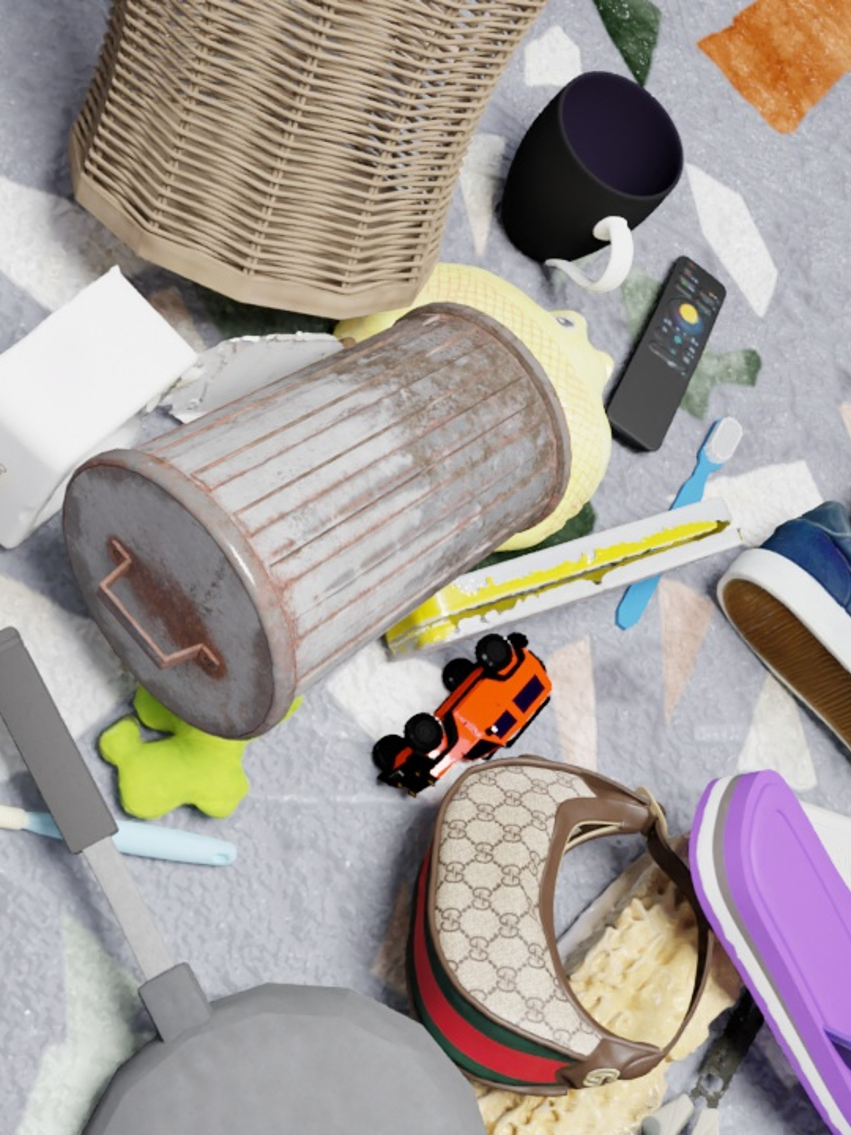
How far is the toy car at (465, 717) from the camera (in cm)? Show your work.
Edges: (526, 636), (390, 786)
Physical span across the line of sight ≈ 10.1 cm
Span in the image = √((526 - 390)² + (786 - 636)²) = 202 px
Focal length ≈ 1450 px
Depth = focal length × physical span / span in the image = 1450 × 10.1 / 202 = 72.5 cm
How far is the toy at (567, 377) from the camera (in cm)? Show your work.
Edges: (426, 283), (591, 499)
Physical span across the line of sight ≈ 14.8 cm
Span in the image = √((591 - 426)² + (499 - 283)²) = 272 px
Depth = focal length × physical span / span in the image = 1450 × 14.8 / 272 = 78.9 cm
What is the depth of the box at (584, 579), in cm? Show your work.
Edges: (386, 631), (732, 519)
Physical span across the line of sight ≈ 19.4 cm
Span in the image = √((732 - 386)² + (631 - 519)²) = 364 px
Depth = focal length × physical span / span in the image = 1450 × 19.4 / 364 = 77.3 cm
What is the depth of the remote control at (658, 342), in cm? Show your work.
Edges: (707, 270), (622, 444)
Physical span across the line of sight ≈ 11.9 cm
Span in the image = √((707 - 622)² + (444 - 270)²) = 194 px
Depth = focal length × physical span / span in the image = 1450 × 11.9 / 194 = 88.9 cm
